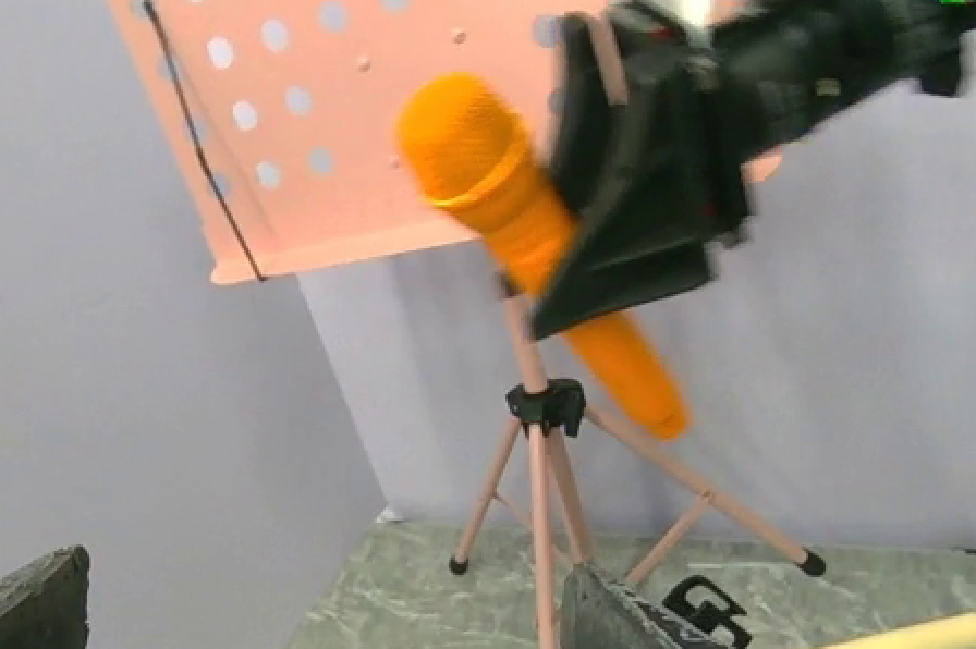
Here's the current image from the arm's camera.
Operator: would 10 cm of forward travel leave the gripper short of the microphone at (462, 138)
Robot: yes
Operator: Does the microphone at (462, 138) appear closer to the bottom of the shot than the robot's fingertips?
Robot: no
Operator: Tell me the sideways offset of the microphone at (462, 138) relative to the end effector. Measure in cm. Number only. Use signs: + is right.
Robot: 4.2
